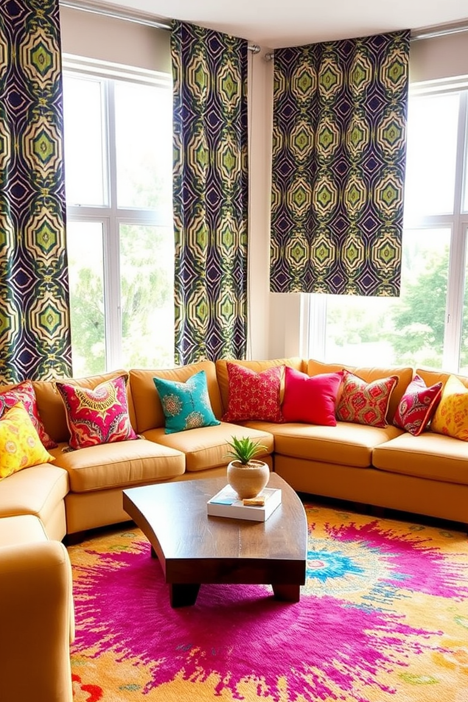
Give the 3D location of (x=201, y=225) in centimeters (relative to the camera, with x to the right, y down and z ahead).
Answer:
(-23, -88, 507)

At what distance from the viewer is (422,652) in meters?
2.77

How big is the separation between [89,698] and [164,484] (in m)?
1.32

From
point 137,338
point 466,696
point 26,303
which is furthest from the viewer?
point 137,338

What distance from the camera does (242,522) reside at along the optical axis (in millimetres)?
3118

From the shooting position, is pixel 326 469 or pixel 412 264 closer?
pixel 326 469

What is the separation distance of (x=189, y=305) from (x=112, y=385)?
1029 millimetres

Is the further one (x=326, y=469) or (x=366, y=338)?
(x=366, y=338)

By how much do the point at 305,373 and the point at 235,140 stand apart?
1758mm

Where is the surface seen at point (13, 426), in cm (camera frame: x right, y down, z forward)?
(-111, 38, 360)

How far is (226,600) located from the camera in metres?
3.11

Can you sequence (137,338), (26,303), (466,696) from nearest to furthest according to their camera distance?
(466,696) → (26,303) → (137,338)

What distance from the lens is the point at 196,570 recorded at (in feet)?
8.97

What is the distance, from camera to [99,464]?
3.76 metres

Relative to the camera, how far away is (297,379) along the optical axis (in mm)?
4831

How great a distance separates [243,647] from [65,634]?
971 millimetres

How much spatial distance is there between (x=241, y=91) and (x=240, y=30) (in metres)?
0.43

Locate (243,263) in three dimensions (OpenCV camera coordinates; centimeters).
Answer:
(7, -65, 541)

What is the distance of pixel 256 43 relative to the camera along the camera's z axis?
5.29 metres

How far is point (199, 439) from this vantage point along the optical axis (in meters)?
4.29

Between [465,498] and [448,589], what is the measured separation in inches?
29.8

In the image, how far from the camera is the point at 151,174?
5006 mm

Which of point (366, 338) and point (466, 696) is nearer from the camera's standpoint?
point (466, 696)
